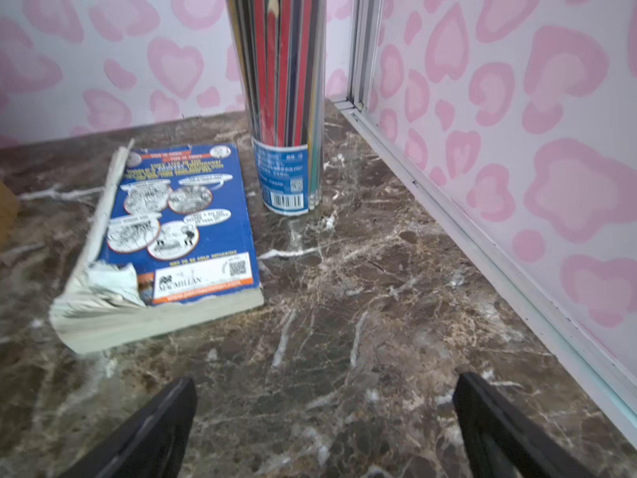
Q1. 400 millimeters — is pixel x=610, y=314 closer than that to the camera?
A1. Yes.

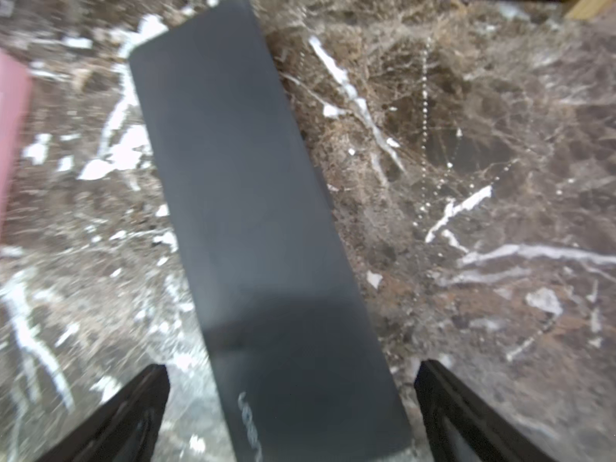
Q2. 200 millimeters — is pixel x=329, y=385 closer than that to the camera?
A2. Yes.

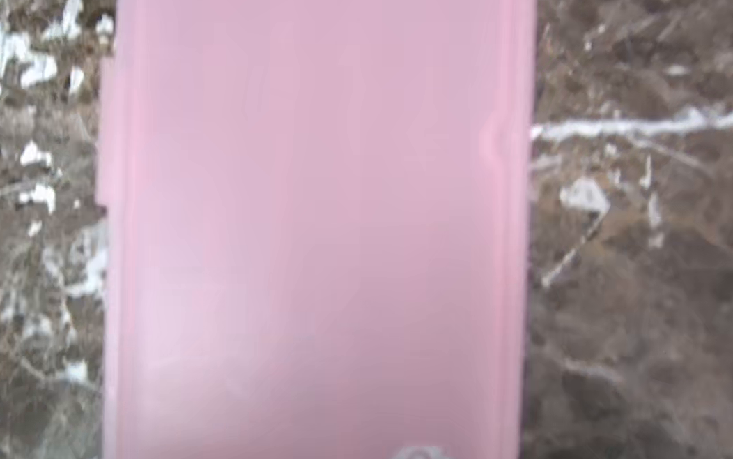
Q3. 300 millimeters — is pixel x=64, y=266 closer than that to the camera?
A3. Yes.

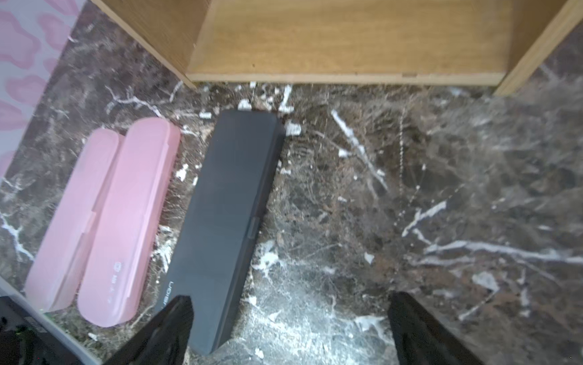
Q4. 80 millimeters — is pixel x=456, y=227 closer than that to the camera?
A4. No.

